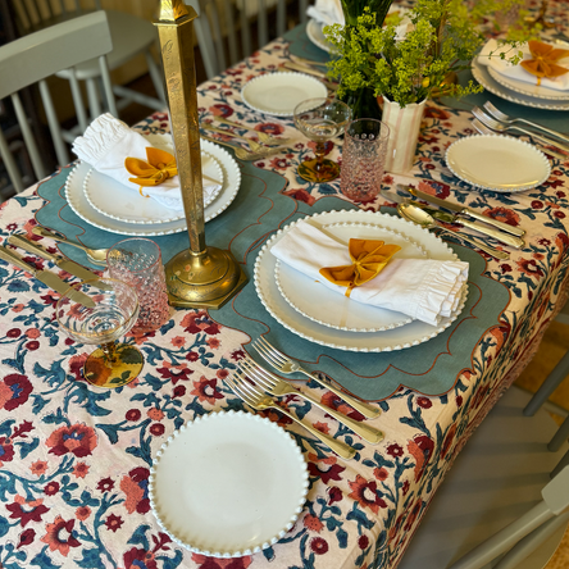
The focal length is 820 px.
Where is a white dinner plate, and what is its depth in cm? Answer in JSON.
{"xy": [351, 337], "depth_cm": 109.0}
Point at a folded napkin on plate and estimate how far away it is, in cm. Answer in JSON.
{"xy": [390, 286], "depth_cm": 110.8}
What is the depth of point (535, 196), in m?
1.320
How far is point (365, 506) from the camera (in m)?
0.953
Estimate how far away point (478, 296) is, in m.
1.156
